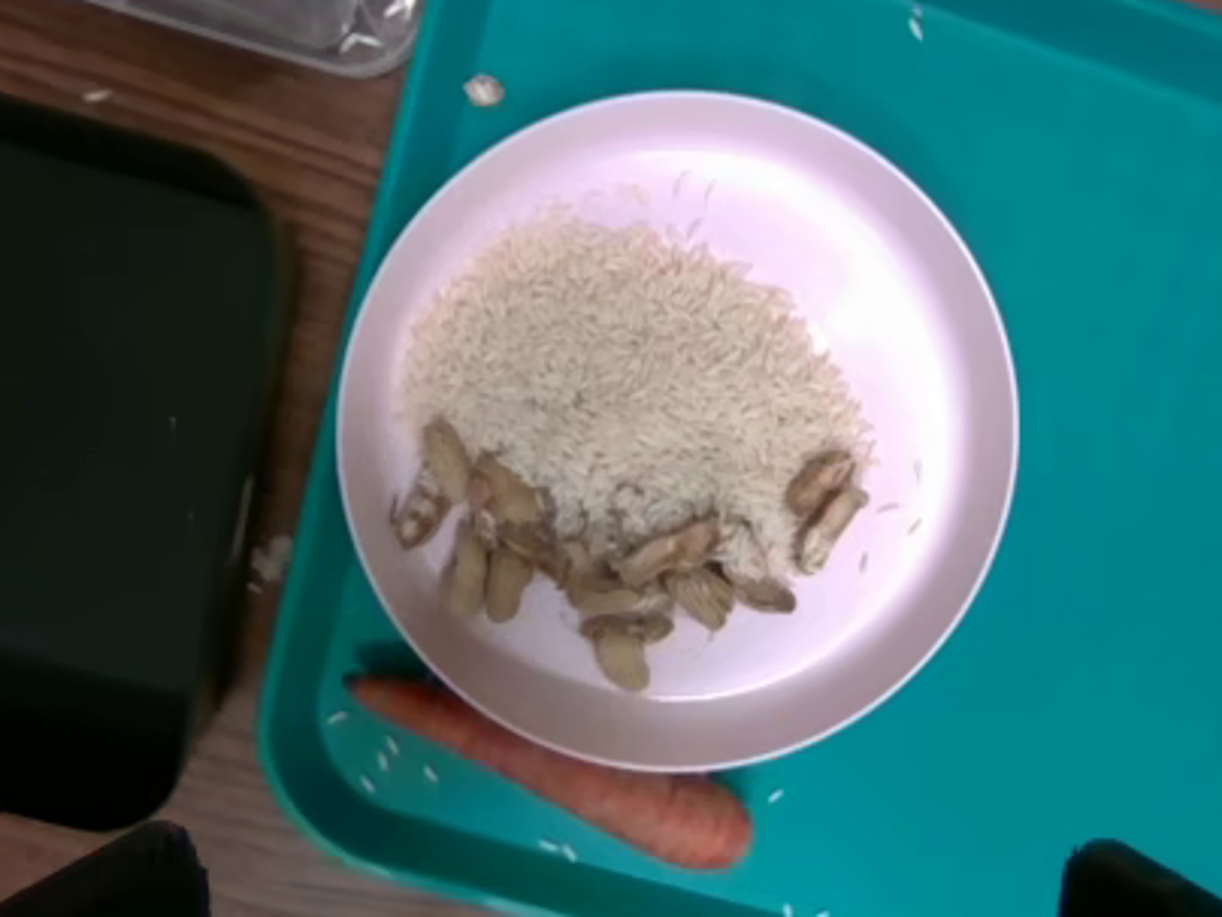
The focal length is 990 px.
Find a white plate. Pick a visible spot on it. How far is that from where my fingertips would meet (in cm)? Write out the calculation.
Where the fingertips would meet: pixel (624, 881), depth: about 9.5 cm
White plate: pixel (676, 155), depth: about 26.6 cm
Forward = object depth - fingertip depth = 26.6 - 9.5 = 17.1 cm
Right of the fingertips: about 1.2 cm
Down from the fingertips: about -13.6 cm
Straight-line distance = sqrt(forward^2 + right^2 + down^2) = sqrt(17.1^2 + 1.2^2 + (-13.6)^2) = 21.9 cm
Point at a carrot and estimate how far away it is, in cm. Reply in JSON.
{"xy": [676, 815], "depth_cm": 29.1}
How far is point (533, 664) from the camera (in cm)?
29.7
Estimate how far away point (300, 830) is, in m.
0.316
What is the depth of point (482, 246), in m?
0.268
